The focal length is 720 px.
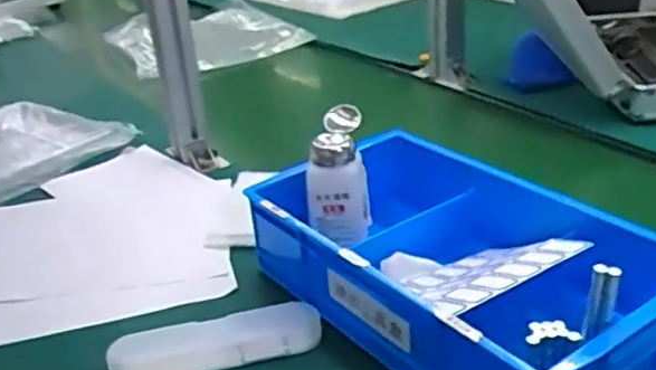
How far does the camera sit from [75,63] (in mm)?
1405

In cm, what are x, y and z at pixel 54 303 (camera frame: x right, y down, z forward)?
(-26.1, 11.3, 67.7)

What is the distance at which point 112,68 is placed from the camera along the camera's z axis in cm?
137.3

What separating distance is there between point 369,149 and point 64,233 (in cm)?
35.8

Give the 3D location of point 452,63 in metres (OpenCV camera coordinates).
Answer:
(0.196, -0.193, 1.163)

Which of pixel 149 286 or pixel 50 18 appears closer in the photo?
pixel 149 286

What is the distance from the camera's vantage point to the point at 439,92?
115.6 cm

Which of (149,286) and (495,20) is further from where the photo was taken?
(495,20)

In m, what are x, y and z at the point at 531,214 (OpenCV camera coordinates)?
(0.178, 0.026, 0.641)

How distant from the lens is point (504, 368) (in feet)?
1.469

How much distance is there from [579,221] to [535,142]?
427 millimetres

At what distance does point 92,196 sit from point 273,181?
0.315 m

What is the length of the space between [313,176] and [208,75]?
70.3 cm

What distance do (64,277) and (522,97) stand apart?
671mm

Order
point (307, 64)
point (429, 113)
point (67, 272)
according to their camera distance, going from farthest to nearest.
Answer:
point (307, 64) → point (429, 113) → point (67, 272)

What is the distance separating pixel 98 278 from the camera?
2.333ft

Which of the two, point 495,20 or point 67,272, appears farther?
point 495,20

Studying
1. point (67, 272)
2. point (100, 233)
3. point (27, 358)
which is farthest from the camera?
point (100, 233)

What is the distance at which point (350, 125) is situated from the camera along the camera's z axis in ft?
2.174

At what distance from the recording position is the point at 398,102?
125.2 centimetres

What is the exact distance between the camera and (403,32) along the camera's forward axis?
62.35 inches

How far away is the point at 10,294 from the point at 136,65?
2.372ft

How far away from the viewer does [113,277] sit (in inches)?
27.82
